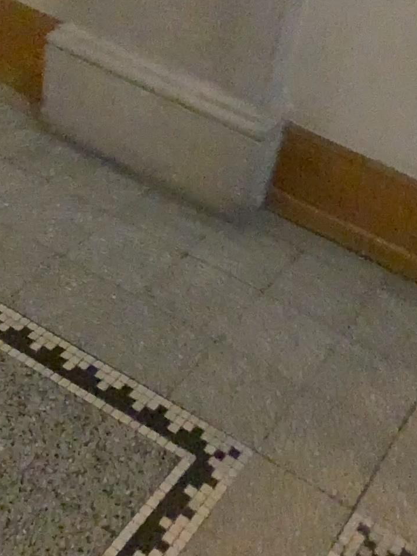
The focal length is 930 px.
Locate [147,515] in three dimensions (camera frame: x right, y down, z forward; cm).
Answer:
(-10, 40, 156)

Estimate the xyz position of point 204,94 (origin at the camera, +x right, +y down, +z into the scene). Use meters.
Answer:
(-0.01, -0.42, 2.09)

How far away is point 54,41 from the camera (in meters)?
2.27

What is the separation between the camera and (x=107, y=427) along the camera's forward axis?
169cm

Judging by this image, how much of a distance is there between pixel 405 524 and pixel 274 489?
0.78 ft

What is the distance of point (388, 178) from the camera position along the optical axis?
211 centimetres

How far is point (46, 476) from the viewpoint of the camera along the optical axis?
159 cm

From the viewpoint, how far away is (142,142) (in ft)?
7.34

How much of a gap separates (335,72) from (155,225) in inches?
21.2

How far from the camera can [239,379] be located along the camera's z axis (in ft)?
6.04

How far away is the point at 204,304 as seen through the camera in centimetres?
200

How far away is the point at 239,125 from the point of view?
6.89 feet

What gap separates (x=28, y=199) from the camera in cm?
218

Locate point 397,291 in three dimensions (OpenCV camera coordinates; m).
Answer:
(0.44, 0.03, 2.15)

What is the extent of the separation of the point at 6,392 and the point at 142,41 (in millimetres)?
892
